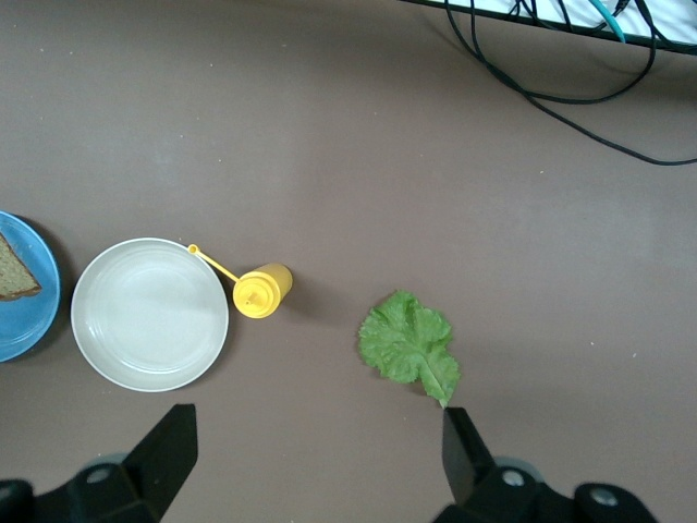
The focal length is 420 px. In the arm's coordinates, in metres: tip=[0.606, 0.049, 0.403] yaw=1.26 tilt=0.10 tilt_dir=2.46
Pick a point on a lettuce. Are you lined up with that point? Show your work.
Lettuce: at (411, 344)
Going straight down, the gripper lands at: (329, 300)
Offset right in the image: about 0.107 m
Offset up in the image: about -0.060 m
Image right, in the arm's axes = (cos(yaw), sin(yaw)) = (cos(1.26), sin(1.26)) = (0.306, 0.952)
Image up, in the arm's axes = (-sin(yaw), cos(yaw)) = (-0.952, 0.306)
Move = offset right * image right + offset up * image up = 0.107 * (0.306, 0.952) + (-0.060) * (-0.952, 0.306) = (0.090, 0.084) m
Goal = tip + move = (0.606, 0.049) + (0.090, 0.084) = (0.696, 0.133) m
Length of the move = sqrt(0.090^2 + 0.084^2) = 0.123 m
Lined up (within 0.02 m)? 0.123 >= 0.02, so no
